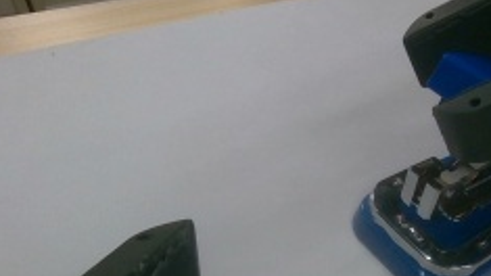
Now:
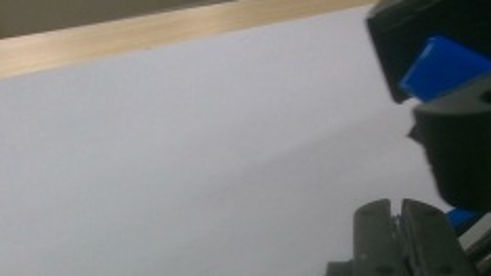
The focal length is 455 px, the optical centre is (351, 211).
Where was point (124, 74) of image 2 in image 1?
[206, 32]
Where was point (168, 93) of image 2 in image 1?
[244, 48]
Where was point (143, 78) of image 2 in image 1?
[222, 36]
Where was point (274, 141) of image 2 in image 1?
[334, 89]
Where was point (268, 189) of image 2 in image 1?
[332, 124]
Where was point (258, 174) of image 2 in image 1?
[323, 113]
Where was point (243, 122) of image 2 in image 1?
[307, 74]
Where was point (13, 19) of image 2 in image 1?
out of view
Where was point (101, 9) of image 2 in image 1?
out of view
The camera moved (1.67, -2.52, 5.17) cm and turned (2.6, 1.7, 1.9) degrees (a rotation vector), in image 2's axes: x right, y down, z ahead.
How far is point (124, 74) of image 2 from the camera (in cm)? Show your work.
Match in image 1: (206, 32)
Lens distortion: small
With the camera's turn undone = (206, 32) rotated by (-2.6, -1.7, -1.9) degrees = (188, 59)
Shift in x = 188 - 124 = 64 px
Pixels from centre = 188 - 351 = -163 px
Depth = (focal length × move right - pixels from centre × move ahead) / shift = (455 × 1.67 - (-163) × 5.17) / 64 = (759.85 - (-842.71)) / 64 = 1602.56 / 64 = 25.0 cm
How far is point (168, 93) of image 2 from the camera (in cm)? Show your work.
Match in image 1: (244, 48)
Lens distortion: small
With the camera's turn undone = (244, 48) rotated by (-2.6, -1.7, -1.9) degrees = (226, 74)
Shift in x = 226 - 168 = 58 px
Pixels from centre = 226 - 351 = -125 px
Depth = (focal length × move right - pixels from centre × move ahead) / shift = (455 × 1.67 - (-125) × 5.17) / 58 = (759.85 - (-646.25)) / 58 = 1406.1 / 58 = 24.2 cm
